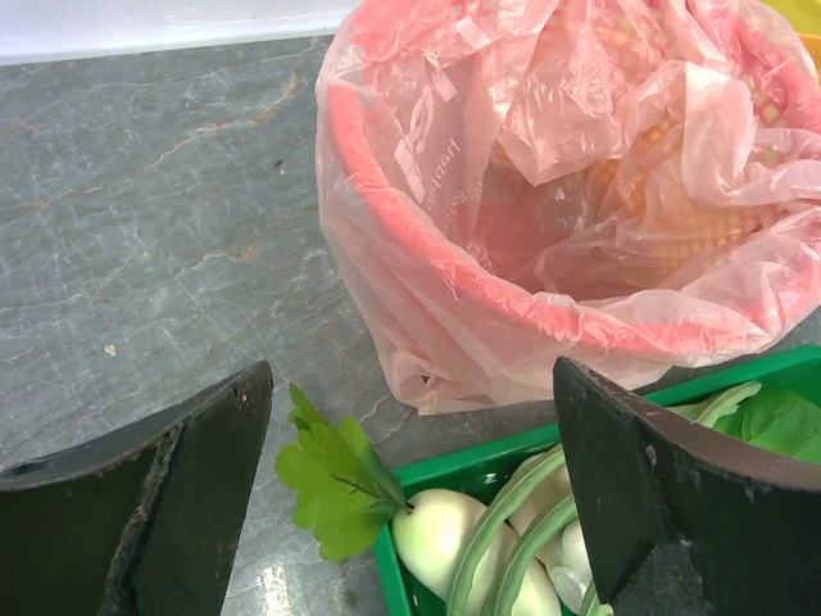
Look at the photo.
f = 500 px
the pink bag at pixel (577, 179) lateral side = right
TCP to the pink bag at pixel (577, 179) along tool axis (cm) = 21.0
